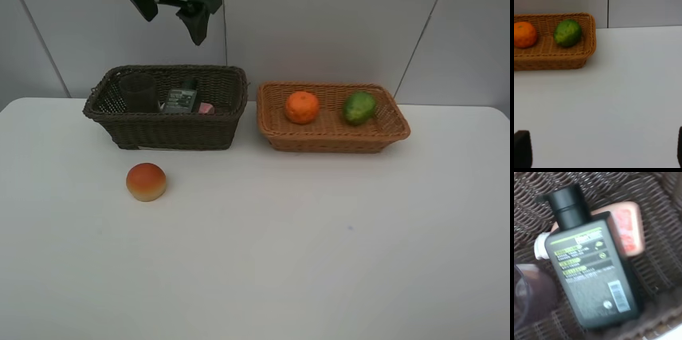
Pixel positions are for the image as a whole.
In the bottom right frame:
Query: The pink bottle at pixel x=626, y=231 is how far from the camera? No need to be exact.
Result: 350 millimeters
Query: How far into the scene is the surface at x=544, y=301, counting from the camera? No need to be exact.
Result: 377 millimeters
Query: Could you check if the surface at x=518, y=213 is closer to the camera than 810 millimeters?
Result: yes
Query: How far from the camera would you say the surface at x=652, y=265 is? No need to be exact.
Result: 375 millimeters
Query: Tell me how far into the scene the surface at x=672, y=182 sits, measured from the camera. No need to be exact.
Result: 355 millimeters
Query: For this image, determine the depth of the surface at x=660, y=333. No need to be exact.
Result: 279 millimeters
